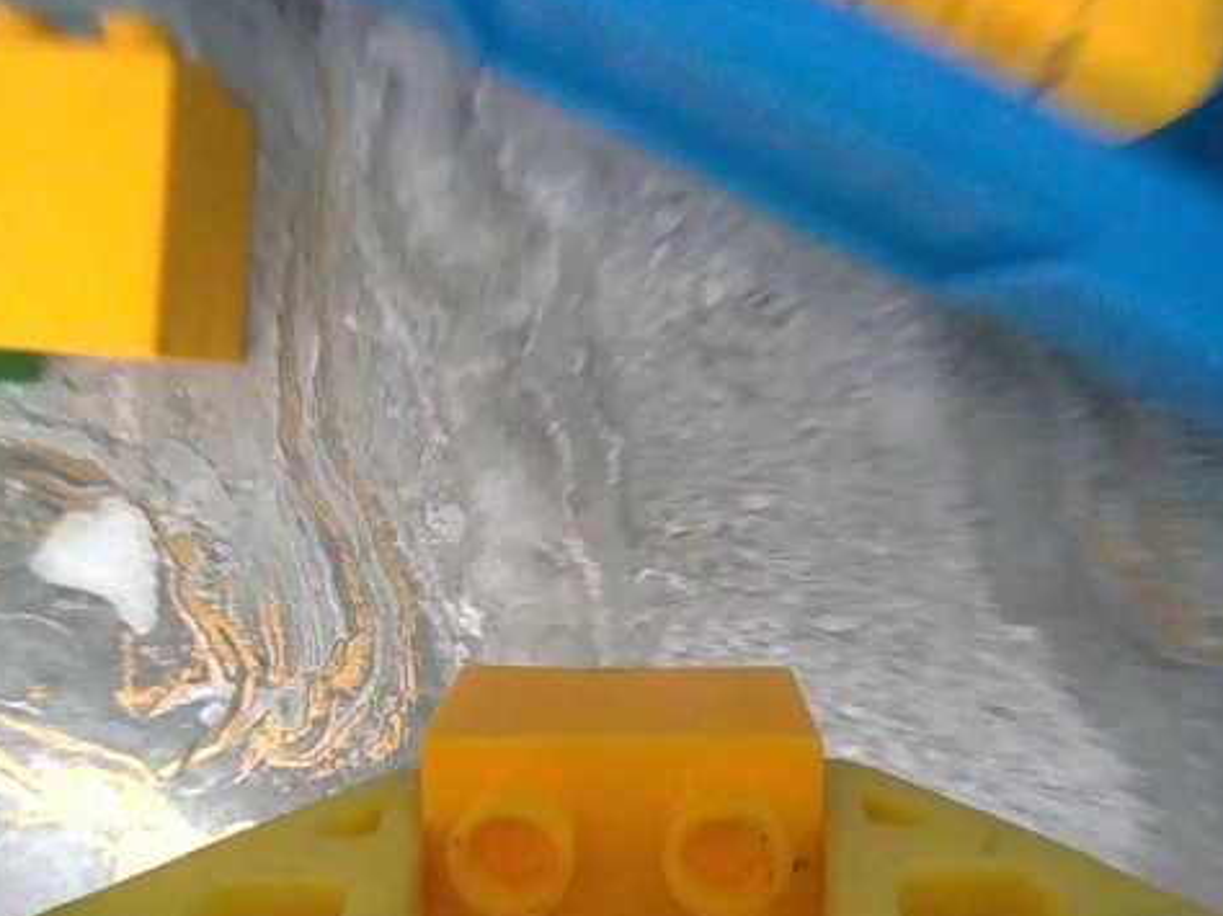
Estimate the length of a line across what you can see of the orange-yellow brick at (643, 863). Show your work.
True span ≈ 3.0 cm
Endpoints: (424, 863), (821, 863)
Apparent span = 821 - 424 = 397 px
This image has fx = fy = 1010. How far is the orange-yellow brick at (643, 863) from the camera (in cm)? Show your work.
Distance = focal length × true span / apparent span = 1010 × 3.0 / 397 = 7.6 cm
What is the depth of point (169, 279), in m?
0.128
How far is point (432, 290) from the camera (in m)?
0.156
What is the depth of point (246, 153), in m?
0.150
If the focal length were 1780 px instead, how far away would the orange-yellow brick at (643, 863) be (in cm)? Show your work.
Distance = focal length × true span / apparent span = 1780 × 3.0 / 397 = 13.5 cm
